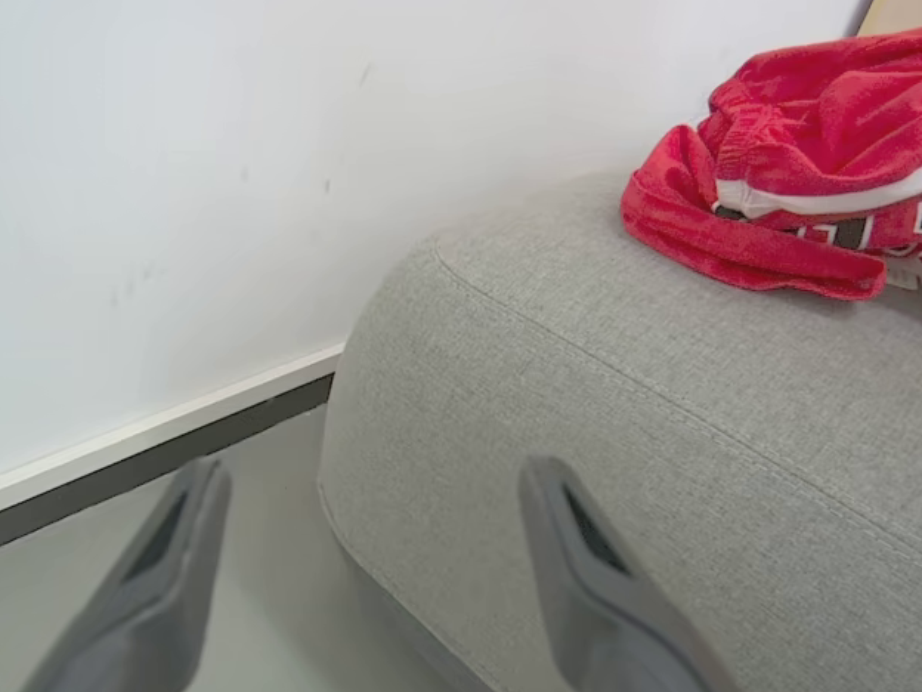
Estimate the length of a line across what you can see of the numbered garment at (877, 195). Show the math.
True size ~ 13.5 cm
Opposite edges: (853, 299), (916, 30)
Size in the image = sqrt((916 - 853)**2 + (299 - 30)**2) = 276 px
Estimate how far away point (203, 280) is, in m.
0.625
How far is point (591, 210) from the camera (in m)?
0.440
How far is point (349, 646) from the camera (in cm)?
59.6
